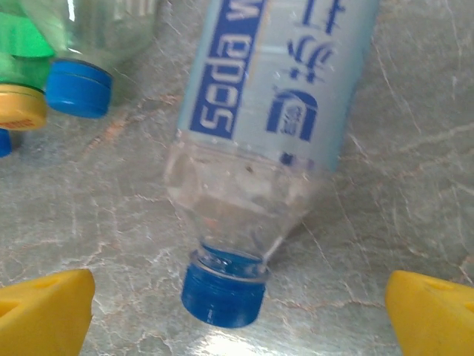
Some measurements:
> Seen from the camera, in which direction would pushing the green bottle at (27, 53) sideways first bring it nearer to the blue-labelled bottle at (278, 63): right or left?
Right
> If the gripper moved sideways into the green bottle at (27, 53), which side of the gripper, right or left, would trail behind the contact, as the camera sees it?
Right
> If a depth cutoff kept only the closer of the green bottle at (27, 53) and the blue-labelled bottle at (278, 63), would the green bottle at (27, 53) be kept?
No
